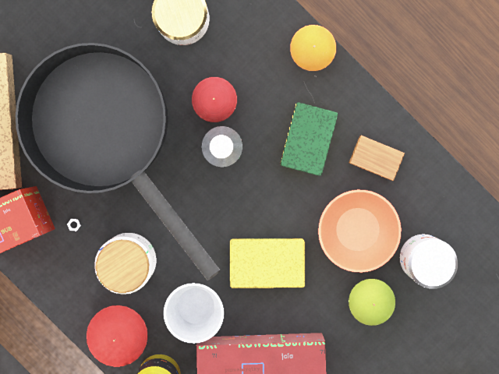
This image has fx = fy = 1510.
Operator: Tell me the actual length of the sponge at column 267, row 262. A rough figure will do.
Robot: 0.1 m.
Operator: check: width of the sponge at column 267, row 262 < 0.11 m?
(A) Yes
(B) No
Robot: A
Operator: Would a ruler show the bottle at column 221, row 146 as wider than 0.023 m?
(A) Yes
(B) No
Robot: A
Operator: How far from the camera would you say the bottle at column 221, row 146 is?
(A) 4.0 m
(B) 1.9 m
Robot: B
